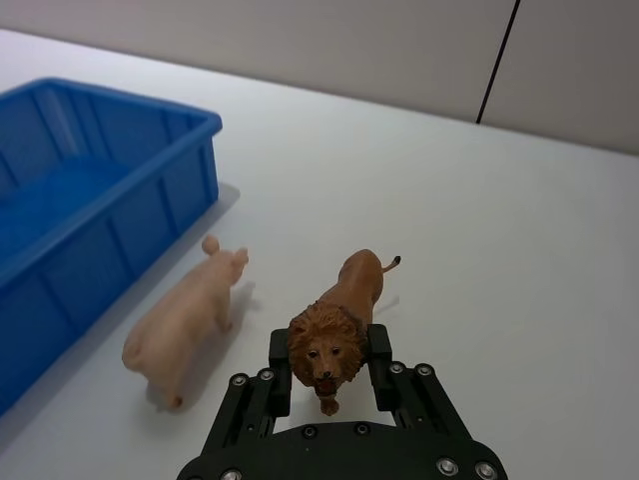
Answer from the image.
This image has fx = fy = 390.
Prompt: camera to the pig at (185,320) distance pls
Response: 19.3 centimeters

Prompt: Work out how far the lion at (344,299) is from the camera's viewpoint.
Response: 17.4 centimeters

Prompt: camera to point (108,357) distance pls
Response: 22.5 centimeters

Prompt: Depth of point (188,274) from the viewer?
Response: 22.1 centimeters

Prompt: So how far away from us is point (539,364) in this picture?
Response: 23.3 centimeters

Prompt: Depth estimate for point (377,311), please.
Response: 25.8 centimeters

